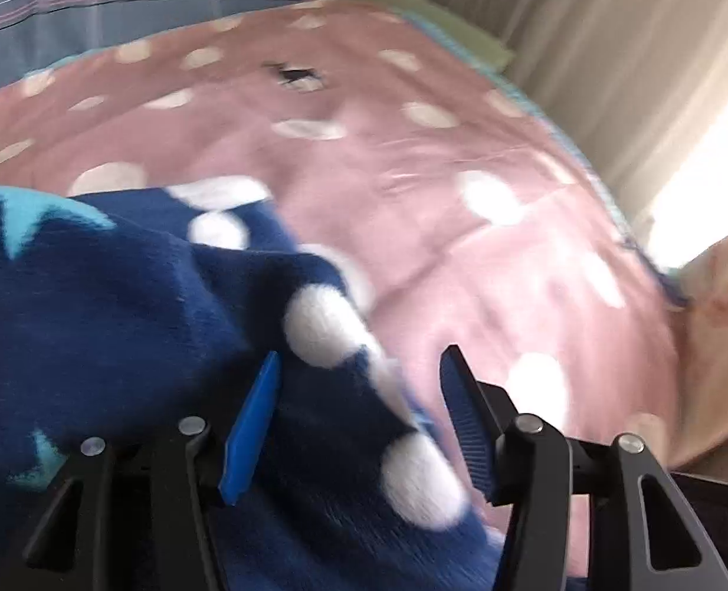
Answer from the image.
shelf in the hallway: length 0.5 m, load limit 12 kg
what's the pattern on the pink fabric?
white polka dots
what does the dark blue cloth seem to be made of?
it looks like a soft, fuzzy fleece or plush fabric.
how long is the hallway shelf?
0.5 m
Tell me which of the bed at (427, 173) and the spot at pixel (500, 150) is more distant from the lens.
The spot at pixel (500, 150)
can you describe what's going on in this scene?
a black gripper with blue finger pads is held over a dark blue cloth that's bunched up on a pink one. there's pale, draped fabric at the upper right with bright light coming in beside it.
